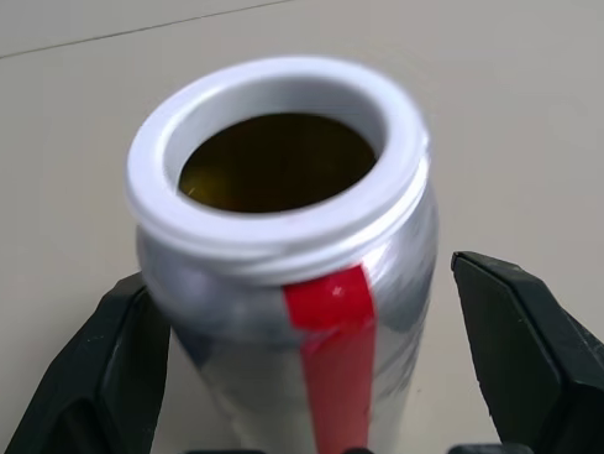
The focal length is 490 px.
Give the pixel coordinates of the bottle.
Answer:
(293, 280)

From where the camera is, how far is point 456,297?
0.634 feet

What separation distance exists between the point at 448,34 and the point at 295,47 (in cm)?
10.5

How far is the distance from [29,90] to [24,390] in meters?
0.242

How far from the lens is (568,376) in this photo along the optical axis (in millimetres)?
75

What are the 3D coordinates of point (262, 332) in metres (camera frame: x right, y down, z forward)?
(-0.006, 0.017, 0.078)

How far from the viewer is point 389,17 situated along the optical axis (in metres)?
0.363

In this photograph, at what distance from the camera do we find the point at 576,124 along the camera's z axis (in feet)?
0.863

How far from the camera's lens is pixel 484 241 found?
0.695 feet

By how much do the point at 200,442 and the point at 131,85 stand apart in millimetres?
250

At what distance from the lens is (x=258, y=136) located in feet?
0.332

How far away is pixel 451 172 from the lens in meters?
0.244

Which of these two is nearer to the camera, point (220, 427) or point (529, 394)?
point (529, 394)

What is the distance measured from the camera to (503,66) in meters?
0.308

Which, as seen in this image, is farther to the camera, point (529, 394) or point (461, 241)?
point (461, 241)

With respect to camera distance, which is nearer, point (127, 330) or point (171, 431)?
point (127, 330)

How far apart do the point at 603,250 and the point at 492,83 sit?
132 millimetres

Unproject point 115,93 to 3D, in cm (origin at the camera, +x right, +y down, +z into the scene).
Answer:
(-12.3, -8.9, 32.2)
